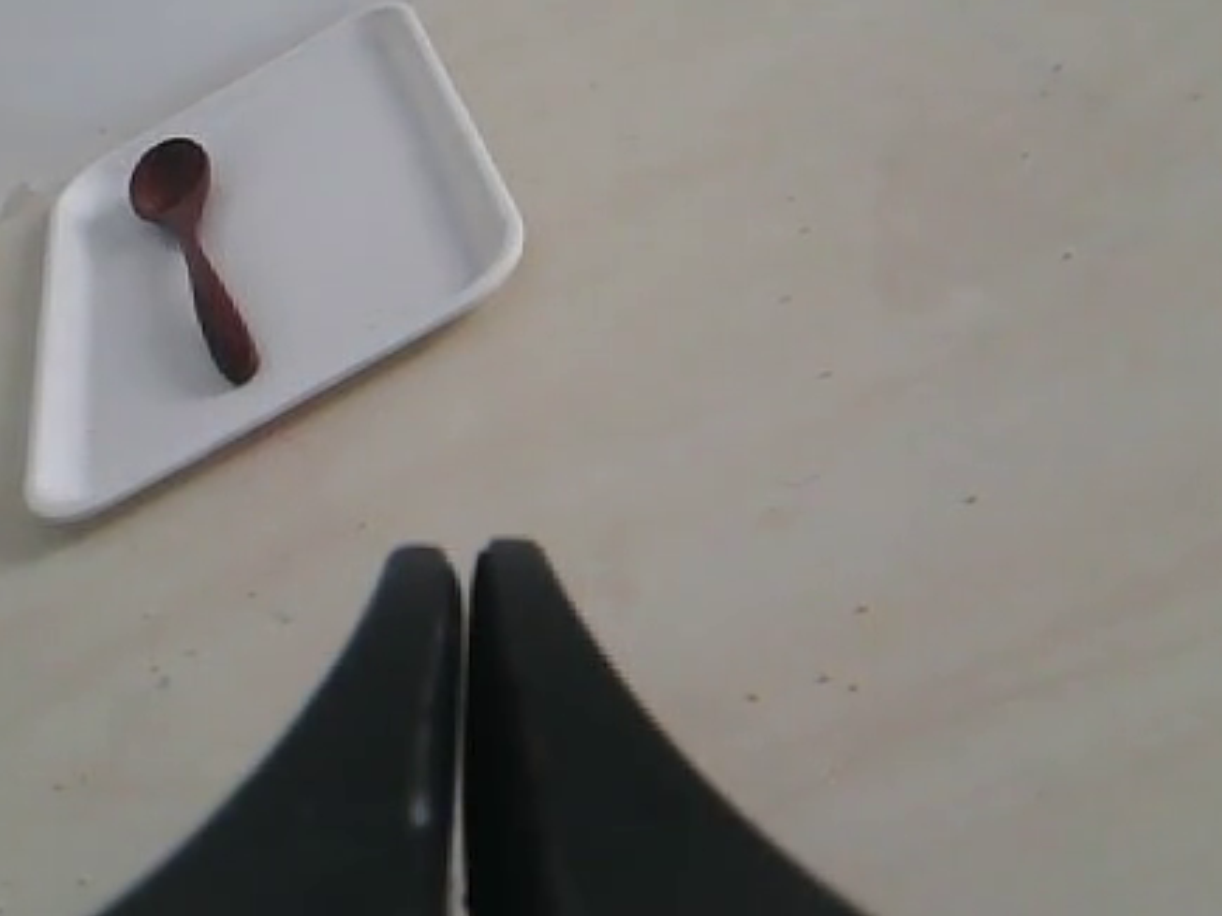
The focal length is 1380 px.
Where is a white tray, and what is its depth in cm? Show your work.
Location: (360, 220)
Endpoints: (38, 370), (473, 128)
Size in the image = √((473 − 38)² + (370 − 128)²) = 498 px
True size ≈ 19.5 cm
Depth = focal length × true size ÷ size in the image = 1380 × 19.5 ÷ 498 = 54.0 cm
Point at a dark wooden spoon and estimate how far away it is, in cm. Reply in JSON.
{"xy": [169, 189], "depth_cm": 60.7}
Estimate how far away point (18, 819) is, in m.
0.383
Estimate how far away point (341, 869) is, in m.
0.070
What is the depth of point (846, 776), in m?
0.286
